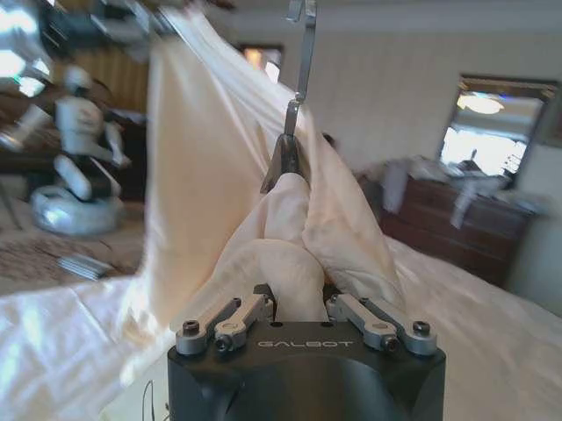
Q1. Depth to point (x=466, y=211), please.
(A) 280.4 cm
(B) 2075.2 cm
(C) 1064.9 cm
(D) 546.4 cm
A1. A

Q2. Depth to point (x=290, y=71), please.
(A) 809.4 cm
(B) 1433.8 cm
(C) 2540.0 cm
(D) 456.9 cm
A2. D

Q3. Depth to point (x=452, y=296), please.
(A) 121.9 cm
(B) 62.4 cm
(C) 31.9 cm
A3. A

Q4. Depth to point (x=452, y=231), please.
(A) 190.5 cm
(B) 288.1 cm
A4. B

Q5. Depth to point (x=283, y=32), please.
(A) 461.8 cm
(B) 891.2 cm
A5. A

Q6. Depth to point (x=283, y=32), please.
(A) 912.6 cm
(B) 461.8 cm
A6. B

